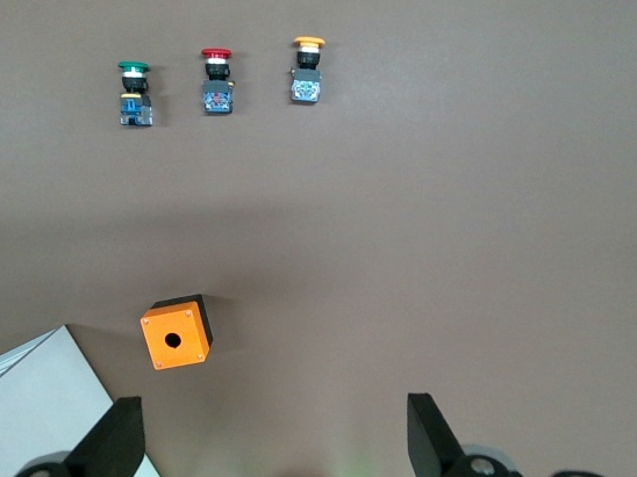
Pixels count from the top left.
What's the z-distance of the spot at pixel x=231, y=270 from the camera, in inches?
Looking through the camera, the spot at pixel x=231, y=270 is about 25.5 inches away.

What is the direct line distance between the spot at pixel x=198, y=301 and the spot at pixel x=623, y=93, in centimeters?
The spot at pixel x=198, y=301 and the spot at pixel x=623, y=93 sit about 64.9 centimeters from each other.

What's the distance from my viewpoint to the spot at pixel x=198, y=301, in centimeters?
From the lens, the spot at pixel x=198, y=301 is about 63.9 centimeters away.

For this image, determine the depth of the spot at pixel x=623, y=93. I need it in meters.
The camera sees the spot at pixel x=623, y=93 at a depth of 0.612 meters.

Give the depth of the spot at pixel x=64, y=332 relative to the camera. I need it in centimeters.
The estimated depth of the spot at pixel x=64, y=332 from the camera is 64.4 centimeters.

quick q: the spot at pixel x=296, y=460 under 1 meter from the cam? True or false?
True

